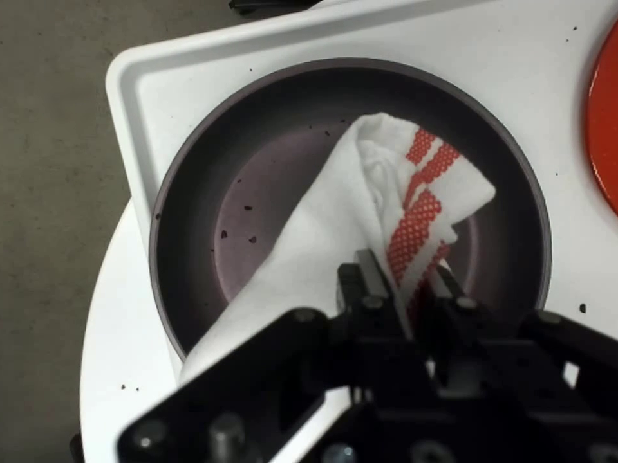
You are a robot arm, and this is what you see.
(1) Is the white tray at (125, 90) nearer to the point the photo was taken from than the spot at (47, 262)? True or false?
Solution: True.
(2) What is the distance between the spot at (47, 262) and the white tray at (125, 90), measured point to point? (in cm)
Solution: About 104.1 centimetres, straight-line.
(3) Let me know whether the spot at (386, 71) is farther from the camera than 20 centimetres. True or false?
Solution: True.
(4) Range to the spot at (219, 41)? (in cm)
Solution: Its depth is about 39.4 centimetres.
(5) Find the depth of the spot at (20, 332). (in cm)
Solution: The camera is 129.6 centimetres from the spot at (20, 332).
